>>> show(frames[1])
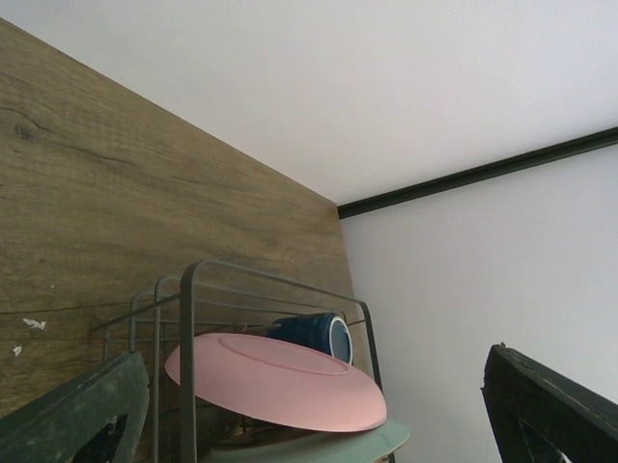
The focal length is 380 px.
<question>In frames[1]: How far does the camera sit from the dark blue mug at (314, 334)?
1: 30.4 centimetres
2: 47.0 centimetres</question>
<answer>2</answer>
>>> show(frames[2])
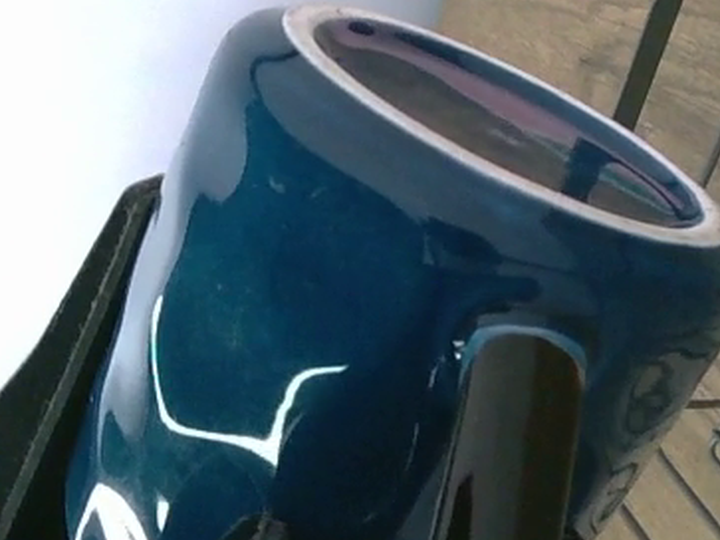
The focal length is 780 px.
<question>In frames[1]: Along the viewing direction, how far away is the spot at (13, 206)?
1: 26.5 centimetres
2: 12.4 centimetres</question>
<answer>1</answer>
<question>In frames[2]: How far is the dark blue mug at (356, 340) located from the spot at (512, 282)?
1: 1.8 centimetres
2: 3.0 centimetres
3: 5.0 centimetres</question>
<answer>1</answer>
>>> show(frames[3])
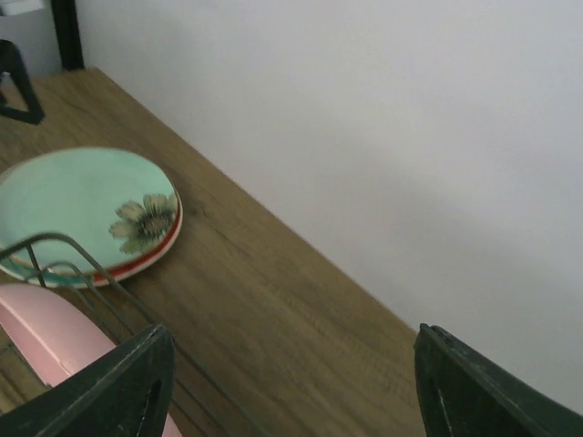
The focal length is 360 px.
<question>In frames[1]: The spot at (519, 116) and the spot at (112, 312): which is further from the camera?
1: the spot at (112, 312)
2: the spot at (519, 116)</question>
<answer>2</answer>
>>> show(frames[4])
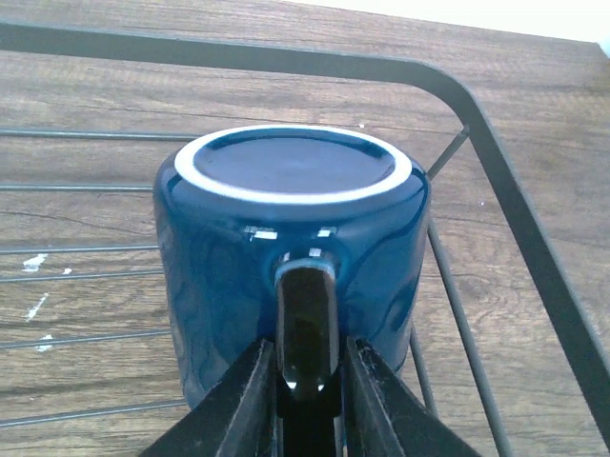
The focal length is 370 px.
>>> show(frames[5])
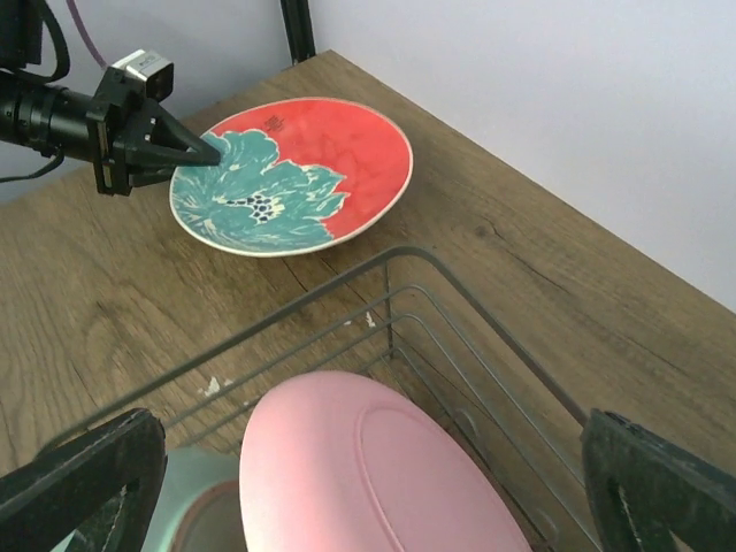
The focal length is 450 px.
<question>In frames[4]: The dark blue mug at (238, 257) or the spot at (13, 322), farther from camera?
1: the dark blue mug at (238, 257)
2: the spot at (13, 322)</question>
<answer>2</answer>
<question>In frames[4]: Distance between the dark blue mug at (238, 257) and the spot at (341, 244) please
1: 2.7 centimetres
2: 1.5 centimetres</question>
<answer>1</answer>
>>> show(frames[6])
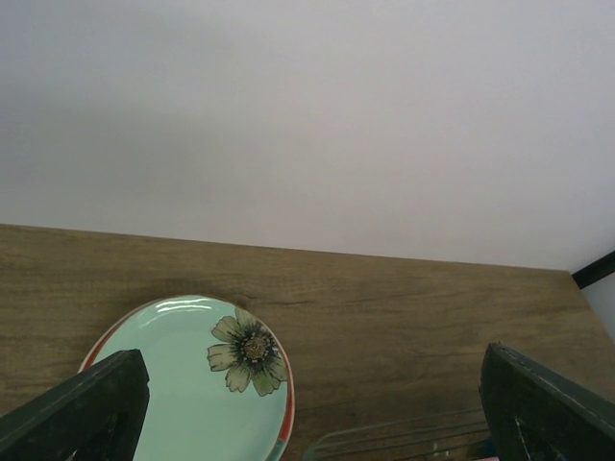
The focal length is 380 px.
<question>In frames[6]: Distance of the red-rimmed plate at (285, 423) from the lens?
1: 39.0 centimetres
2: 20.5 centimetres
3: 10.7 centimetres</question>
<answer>1</answer>
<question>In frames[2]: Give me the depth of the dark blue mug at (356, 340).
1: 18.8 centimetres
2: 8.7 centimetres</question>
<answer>2</answer>
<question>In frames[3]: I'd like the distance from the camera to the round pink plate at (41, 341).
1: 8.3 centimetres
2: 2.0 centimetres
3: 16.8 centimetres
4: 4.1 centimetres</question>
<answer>3</answer>
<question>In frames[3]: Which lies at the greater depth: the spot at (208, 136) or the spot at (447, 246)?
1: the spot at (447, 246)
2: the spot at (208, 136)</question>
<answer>2</answer>
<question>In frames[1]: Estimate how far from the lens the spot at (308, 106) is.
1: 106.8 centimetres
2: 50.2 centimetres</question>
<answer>2</answer>
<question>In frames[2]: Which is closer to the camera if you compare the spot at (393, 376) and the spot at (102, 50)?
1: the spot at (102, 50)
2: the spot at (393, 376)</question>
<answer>2</answer>
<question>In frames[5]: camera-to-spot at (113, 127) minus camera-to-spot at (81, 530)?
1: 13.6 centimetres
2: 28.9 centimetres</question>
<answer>2</answer>
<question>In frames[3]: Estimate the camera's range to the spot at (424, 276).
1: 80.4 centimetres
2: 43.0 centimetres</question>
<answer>2</answer>
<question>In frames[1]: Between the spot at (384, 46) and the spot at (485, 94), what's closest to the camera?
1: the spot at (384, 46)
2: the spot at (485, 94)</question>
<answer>1</answer>
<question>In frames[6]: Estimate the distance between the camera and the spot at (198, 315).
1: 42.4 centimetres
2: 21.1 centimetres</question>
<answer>1</answer>
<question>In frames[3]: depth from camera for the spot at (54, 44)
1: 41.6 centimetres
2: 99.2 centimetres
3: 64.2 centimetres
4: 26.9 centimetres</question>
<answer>3</answer>
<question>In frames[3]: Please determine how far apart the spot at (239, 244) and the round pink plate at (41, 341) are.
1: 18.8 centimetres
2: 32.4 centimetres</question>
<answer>2</answer>
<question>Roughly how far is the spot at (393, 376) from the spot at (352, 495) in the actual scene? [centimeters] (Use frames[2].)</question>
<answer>1.6 centimetres</answer>
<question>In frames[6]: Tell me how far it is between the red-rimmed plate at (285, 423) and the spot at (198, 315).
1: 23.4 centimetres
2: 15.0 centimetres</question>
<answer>2</answer>
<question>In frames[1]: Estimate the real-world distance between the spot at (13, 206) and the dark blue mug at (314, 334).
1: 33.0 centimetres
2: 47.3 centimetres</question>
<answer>1</answer>
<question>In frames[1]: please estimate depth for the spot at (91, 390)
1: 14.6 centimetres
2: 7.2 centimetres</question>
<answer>2</answer>
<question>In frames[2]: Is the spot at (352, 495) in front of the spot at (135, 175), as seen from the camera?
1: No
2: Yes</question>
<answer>2</answer>
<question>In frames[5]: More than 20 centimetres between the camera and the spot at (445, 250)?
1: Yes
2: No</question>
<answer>1</answer>
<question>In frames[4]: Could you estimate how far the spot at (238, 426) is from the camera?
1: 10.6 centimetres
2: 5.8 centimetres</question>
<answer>2</answer>
